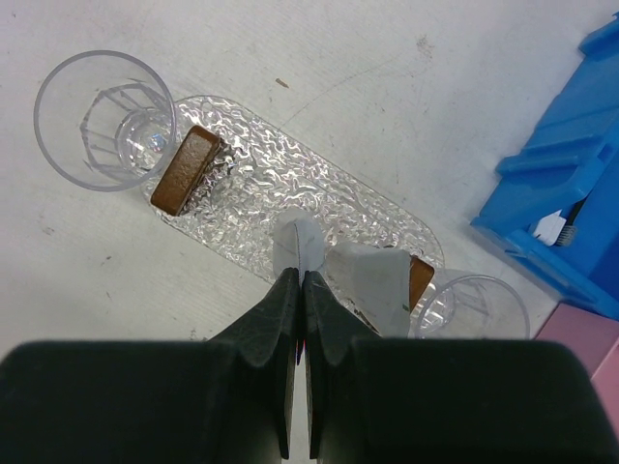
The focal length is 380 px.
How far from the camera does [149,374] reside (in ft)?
0.103

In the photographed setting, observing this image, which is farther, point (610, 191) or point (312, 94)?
point (610, 191)

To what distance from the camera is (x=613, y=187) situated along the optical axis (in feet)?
1.165

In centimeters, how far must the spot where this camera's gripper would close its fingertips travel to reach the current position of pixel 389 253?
6.2

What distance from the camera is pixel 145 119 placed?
312 millimetres

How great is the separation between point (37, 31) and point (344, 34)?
0.819ft

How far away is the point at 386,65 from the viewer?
33.0 cm

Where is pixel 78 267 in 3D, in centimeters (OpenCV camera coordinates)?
(-19.3, 3.1, 32.0)

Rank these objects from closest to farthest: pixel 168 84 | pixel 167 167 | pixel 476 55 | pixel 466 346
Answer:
pixel 466 346
pixel 167 167
pixel 168 84
pixel 476 55

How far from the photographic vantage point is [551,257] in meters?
0.299

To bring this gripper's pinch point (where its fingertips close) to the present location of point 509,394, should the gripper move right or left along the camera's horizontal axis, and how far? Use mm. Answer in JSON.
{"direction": "right", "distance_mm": 19}

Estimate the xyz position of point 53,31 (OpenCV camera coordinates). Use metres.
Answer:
(-0.204, -0.160, 0.303)

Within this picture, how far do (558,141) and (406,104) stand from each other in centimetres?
12.2

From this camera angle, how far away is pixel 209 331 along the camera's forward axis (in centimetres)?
33.4

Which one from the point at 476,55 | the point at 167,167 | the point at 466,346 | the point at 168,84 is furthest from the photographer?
the point at 476,55

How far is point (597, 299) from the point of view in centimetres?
30.4

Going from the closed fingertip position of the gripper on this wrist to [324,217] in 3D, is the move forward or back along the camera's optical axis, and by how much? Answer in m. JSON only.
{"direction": "forward", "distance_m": 0.184}

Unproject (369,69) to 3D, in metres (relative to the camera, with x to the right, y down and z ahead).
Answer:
(0.054, -0.140, 0.328)

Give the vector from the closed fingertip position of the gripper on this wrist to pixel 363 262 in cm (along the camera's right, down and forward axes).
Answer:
(3.5, 0.0, 7.2)

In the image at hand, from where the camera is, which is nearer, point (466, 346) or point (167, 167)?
point (466, 346)

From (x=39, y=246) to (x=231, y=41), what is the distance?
0.772ft

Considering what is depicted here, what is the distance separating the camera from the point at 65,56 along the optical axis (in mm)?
305

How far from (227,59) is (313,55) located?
0.073 metres

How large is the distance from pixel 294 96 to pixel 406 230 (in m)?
0.153

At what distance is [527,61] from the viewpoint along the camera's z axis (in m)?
0.341

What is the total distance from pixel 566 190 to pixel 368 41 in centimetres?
19.8

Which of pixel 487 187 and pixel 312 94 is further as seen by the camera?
pixel 487 187
